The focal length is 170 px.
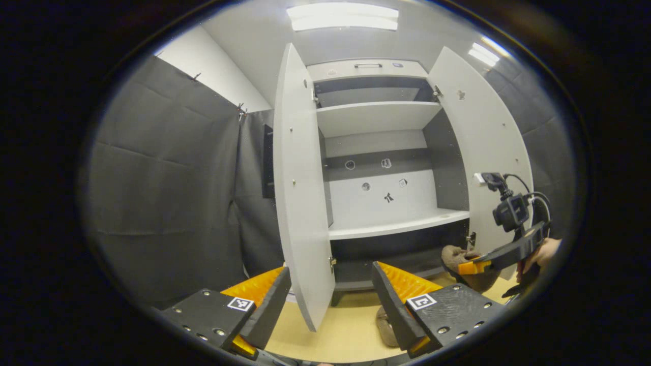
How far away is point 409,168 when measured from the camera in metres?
0.665

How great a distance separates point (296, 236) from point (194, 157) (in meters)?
1.058

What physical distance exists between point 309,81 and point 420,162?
61.0 centimetres

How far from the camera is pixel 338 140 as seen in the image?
745 millimetres

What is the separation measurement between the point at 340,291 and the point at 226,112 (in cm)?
161.5

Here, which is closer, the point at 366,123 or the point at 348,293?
the point at 348,293

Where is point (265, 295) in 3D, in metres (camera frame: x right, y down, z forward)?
(-0.047, 0.094, 0.091)

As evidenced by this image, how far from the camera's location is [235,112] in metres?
1.228

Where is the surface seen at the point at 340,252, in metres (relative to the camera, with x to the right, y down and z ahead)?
(0.057, 0.303, 0.607)

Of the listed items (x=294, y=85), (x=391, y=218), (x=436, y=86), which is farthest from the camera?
(x=391, y=218)

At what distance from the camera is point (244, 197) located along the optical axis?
1.121 meters

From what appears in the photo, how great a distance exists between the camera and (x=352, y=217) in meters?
0.698

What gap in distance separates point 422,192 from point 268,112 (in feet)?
4.581

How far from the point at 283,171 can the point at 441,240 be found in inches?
28.25

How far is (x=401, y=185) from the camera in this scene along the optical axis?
2.190 ft

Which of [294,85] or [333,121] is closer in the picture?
[294,85]

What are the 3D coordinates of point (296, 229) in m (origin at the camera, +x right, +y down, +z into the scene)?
(-0.044, 0.070, 0.224)

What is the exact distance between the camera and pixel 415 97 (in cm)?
61.6

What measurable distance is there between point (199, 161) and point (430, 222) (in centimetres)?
127.1

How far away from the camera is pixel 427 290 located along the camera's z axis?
0.077 m

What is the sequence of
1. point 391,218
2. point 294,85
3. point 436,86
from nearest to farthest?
1. point 294,85
2. point 436,86
3. point 391,218

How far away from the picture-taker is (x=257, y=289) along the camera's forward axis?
0.095 m
